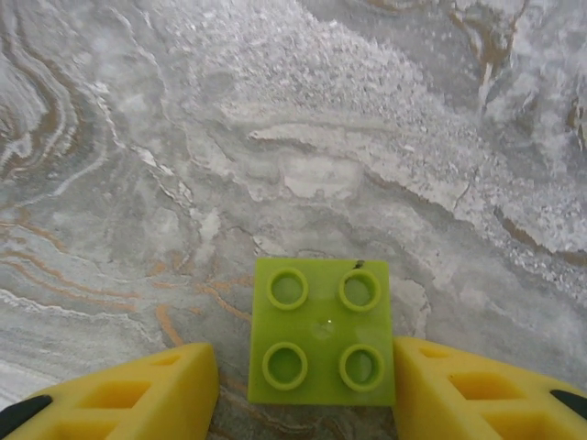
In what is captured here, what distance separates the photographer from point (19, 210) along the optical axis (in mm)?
108

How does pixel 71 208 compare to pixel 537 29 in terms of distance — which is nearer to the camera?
pixel 71 208

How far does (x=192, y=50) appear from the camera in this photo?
12.9 centimetres

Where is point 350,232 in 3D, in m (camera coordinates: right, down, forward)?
(0.017, 0.004, 0.107)

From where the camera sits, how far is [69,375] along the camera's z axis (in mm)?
93

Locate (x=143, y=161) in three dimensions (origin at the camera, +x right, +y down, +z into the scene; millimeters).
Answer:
(-48, -19, 114)

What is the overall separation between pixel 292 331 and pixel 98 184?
0.253 ft

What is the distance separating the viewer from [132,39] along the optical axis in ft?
0.43

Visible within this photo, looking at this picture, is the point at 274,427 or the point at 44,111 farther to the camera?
the point at 44,111

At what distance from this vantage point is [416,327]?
0.10 metres

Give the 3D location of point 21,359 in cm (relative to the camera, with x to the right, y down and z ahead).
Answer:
(-7.2, 3.7, 9.4)

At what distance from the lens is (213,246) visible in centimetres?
10.5

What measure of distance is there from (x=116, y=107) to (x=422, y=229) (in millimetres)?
108

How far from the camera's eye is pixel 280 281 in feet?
0.28

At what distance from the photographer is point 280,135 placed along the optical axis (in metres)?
0.12

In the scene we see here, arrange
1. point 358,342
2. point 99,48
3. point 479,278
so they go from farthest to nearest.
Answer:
point 99,48, point 479,278, point 358,342

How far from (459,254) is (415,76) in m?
0.07

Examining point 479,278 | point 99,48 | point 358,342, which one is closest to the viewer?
point 358,342

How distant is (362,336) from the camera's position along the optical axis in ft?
0.26

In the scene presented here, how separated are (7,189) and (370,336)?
0.380 ft

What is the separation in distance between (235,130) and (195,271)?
0.05 m

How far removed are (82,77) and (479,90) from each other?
14.0cm

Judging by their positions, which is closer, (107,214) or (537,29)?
(107,214)
